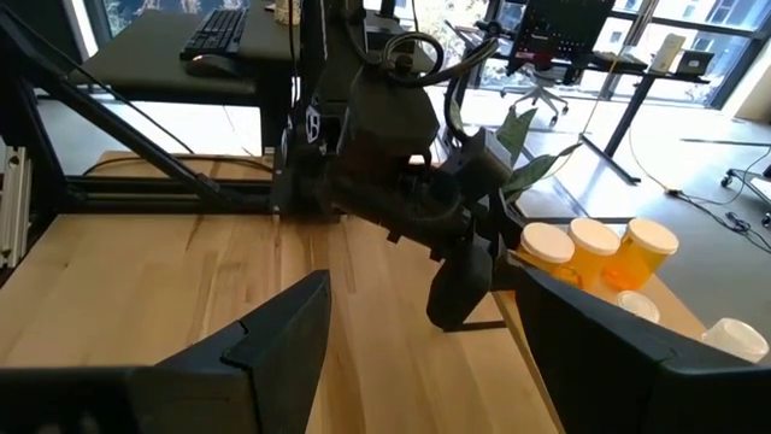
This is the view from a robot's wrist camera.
1. What would you say the width of the white round cap located at x=547, y=242 is?
A: 1.8 inches
B: 3.3 inches
A
2. What distance separates the white round cap located at x=547, y=242 from the camera?
A: 22.2 inches
B: 13.3 inches
B
